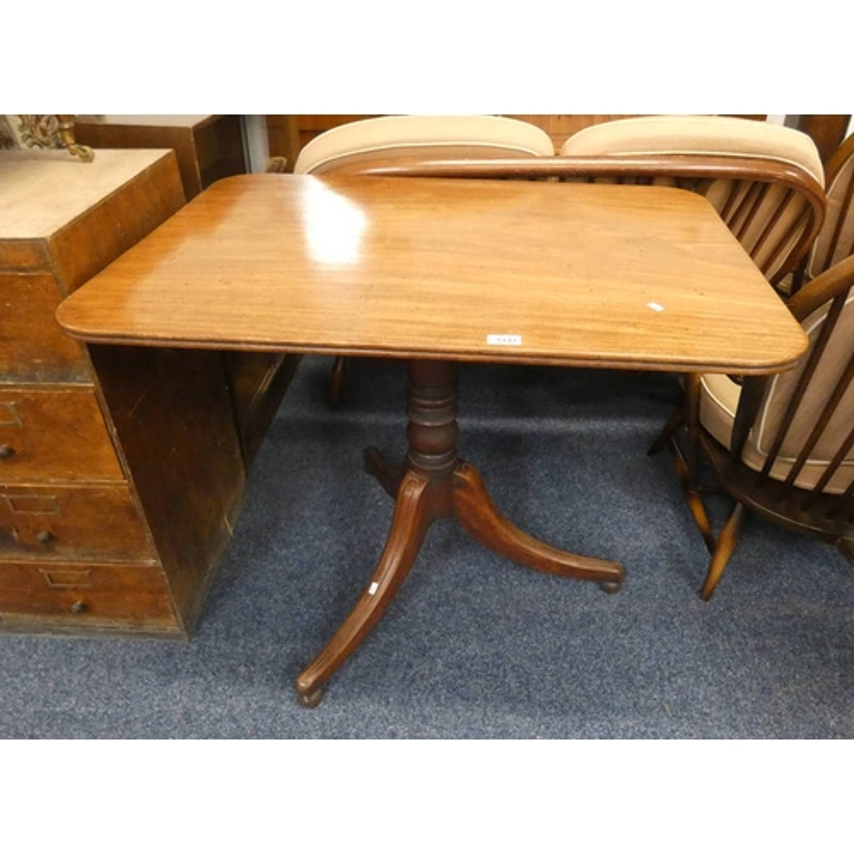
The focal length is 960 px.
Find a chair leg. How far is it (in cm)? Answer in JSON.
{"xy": [723, 550], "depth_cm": 168.7}
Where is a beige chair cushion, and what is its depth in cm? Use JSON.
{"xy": [697, 140], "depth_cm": 165.2}
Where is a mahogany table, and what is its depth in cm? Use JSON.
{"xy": [446, 313], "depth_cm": 116.9}
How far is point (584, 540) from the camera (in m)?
1.850
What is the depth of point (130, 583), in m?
1.569
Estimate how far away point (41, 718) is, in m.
1.546
